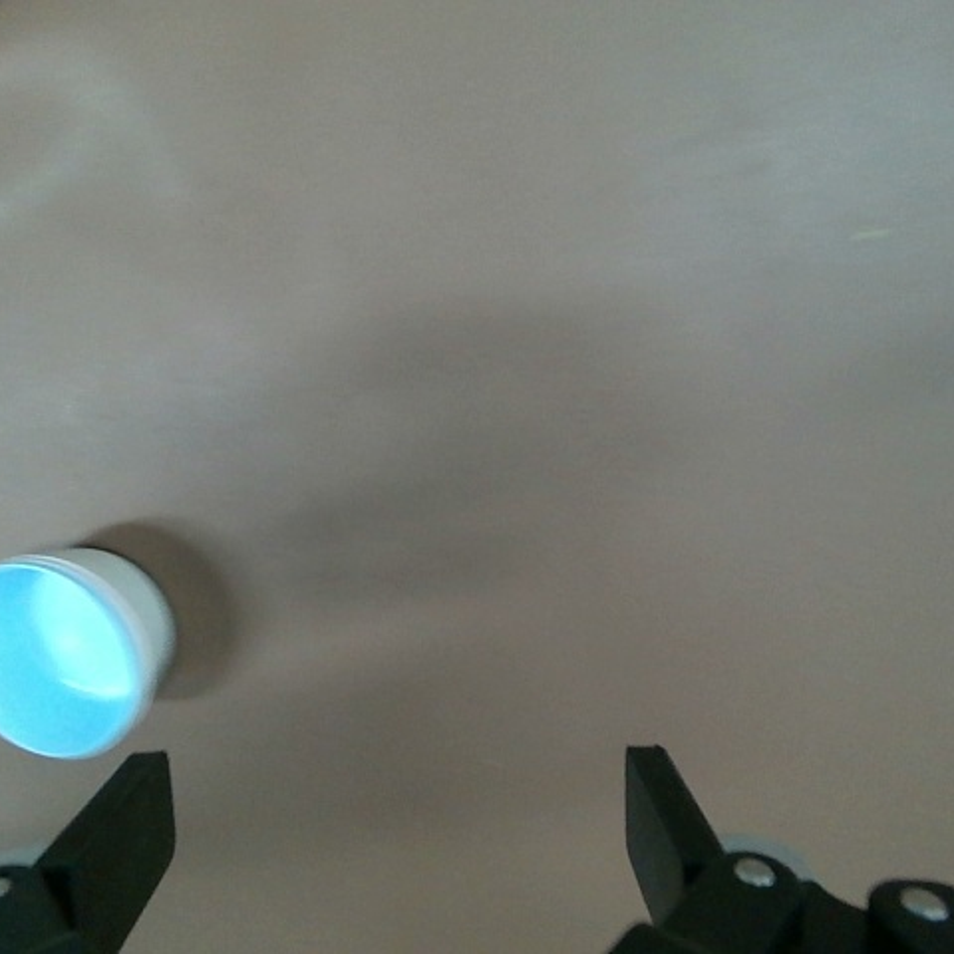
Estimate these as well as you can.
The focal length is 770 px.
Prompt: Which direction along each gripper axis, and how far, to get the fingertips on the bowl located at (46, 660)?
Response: 0.237 m left; 0.088 m down; 0.304 m forward

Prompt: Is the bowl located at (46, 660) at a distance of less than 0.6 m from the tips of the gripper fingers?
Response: Yes

